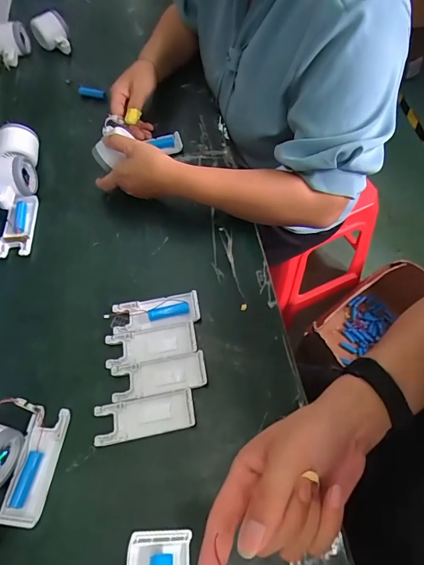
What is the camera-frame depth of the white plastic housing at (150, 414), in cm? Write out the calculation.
Opposite edges: (93, 440), (195, 420)
True size parallel to the image plane ≈ 11.0 cm
Size in pixels = sqrt((195 - 93)^2 + (440 - 420)^2) = 104 px
Focal length ≈ 380 px
Distance = focal length * true size / size in pixels = 380 * 11.0 / 104 = 40.2 cm
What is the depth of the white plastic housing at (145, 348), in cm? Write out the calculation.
Opposite edges: (105, 362), (197, 347)
True size parallel to the image plane ≈ 11.0 cm
Size in pixels = sqrt((197 - 105)^2 + (362 - 347)^2) = 93 px
Distance = focal length * true size / size in pixels = 380 * 11.0 / 93 = 44.9 cm
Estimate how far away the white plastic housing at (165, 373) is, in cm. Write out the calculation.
Opposite edges: (112, 395), (207, 376)
True size parallel to the image plane ≈ 11.0 cm
Size in pixels = sqrt((207 - 112)^2 + (395 - 376)^2) = 97 px
Distance = focal length * true size / size in pixels = 380 * 11.0 / 97 = 43.1 cm
